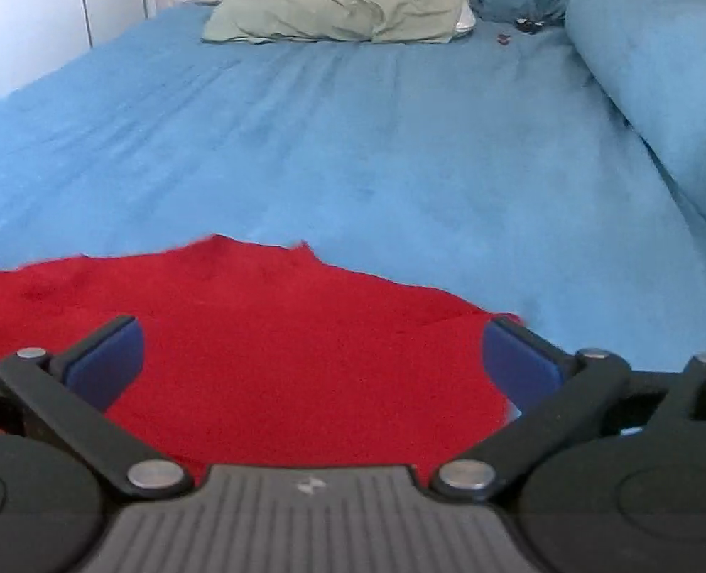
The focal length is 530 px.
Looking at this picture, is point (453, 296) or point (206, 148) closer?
point (453, 296)

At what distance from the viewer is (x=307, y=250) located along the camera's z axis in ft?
1.595

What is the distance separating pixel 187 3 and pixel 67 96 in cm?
66.8

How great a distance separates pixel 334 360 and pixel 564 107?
0.607 m

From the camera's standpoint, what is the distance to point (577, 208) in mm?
532

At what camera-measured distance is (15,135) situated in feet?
2.243

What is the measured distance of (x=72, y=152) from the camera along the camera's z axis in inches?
26.02

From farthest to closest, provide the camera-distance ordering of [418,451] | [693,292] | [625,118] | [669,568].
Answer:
[625,118], [693,292], [418,451], [669,568]

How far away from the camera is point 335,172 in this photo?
0.613 metres

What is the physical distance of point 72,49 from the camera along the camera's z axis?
1.103 m

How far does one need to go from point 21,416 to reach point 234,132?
69.0 centimetres

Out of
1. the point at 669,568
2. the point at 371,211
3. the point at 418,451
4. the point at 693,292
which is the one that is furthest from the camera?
the point at 371,211

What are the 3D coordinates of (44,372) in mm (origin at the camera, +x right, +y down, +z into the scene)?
(-53, 17, 79)

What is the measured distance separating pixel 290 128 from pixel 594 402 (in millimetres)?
692

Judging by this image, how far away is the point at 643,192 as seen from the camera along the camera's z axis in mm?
546

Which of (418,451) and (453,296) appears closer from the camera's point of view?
(418,451)

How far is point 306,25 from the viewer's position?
3.455 ft

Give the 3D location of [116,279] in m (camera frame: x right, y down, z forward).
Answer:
(-0.216, -0.002, 0.451)

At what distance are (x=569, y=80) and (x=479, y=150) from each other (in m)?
0.367

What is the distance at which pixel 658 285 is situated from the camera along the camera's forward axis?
16.76 inches

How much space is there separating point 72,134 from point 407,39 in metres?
0.726

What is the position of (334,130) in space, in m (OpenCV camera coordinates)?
(-0.025, -0.217, 0.710)

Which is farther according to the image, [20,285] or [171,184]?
[171,184]
